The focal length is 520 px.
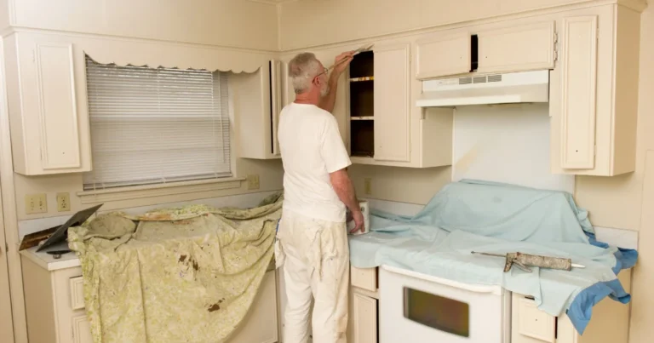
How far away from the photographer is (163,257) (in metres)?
2.63

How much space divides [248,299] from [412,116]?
1364 mm

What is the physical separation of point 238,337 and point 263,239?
60 cm

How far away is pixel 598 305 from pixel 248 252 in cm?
174

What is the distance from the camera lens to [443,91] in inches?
105

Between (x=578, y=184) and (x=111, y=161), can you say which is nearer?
(x=578, y=184)

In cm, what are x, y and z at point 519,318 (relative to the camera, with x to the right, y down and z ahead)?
(77, 59, 210)

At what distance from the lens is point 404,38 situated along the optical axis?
111 inches

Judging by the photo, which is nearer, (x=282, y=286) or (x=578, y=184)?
(x=578, y=184)

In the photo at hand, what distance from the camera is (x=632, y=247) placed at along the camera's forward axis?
7.87 feet

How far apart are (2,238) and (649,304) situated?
10.5 feet

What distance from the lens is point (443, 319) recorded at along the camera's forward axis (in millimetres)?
2352

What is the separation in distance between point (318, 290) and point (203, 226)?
0.77 meters

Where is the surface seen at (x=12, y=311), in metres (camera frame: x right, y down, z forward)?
(-1.70, 0.76, 2.83)

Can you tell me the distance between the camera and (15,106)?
8.61 ft

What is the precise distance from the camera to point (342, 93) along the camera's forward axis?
3.17 m

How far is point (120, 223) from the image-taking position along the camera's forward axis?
281 cm

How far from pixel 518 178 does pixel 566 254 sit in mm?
533

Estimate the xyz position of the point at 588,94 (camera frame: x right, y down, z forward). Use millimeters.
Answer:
(1091, -323, 2182)

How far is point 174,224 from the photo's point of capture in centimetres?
294
